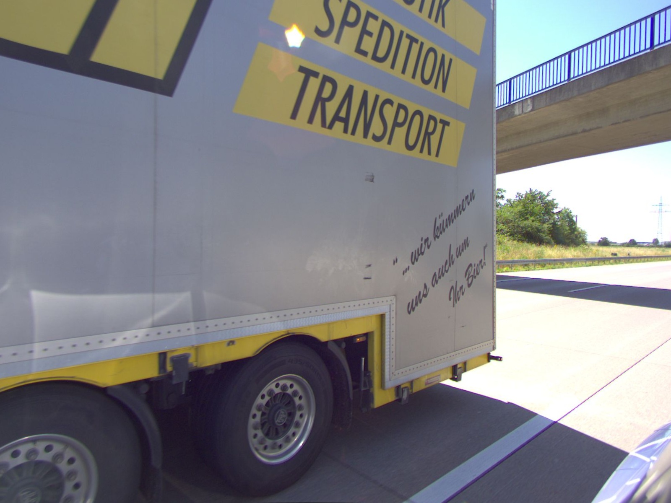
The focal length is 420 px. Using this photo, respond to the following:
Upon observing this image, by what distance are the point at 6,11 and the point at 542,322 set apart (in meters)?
8.93

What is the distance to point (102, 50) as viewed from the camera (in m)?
1.69

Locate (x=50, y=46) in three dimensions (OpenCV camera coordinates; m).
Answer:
(-1.12, -0.78, 1.56)

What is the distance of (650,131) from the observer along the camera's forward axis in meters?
14.8

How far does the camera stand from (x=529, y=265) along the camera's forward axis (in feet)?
99.9

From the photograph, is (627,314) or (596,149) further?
(596,149)

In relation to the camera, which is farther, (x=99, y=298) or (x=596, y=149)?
(x=596, y=149)

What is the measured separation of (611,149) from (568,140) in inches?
97.8

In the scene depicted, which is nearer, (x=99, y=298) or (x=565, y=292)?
(x=99, y=298)

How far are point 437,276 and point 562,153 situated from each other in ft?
58.1

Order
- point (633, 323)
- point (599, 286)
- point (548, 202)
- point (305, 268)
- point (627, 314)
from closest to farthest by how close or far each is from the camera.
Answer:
point (305, 268)
point (633, 323)
point (627, 314)
point (599, 286)
point (548, 202)

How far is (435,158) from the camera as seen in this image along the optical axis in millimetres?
3499

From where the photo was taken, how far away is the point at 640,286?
16517mm

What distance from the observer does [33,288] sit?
5.03 ft

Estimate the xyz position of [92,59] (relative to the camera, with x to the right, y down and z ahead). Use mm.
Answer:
(-1008, -764, 1652)

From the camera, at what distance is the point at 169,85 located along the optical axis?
192 cm

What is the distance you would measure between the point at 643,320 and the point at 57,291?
1044 cm

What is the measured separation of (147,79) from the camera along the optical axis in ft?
6.03

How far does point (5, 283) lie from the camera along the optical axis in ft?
4.89

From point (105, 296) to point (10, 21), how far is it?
1.07 metres

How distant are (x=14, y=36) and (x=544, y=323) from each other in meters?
8.92

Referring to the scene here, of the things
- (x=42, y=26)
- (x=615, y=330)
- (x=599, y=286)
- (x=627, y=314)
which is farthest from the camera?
(x=599, y=286)

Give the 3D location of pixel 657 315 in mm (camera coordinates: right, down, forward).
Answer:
(6938, 1337, 9496)
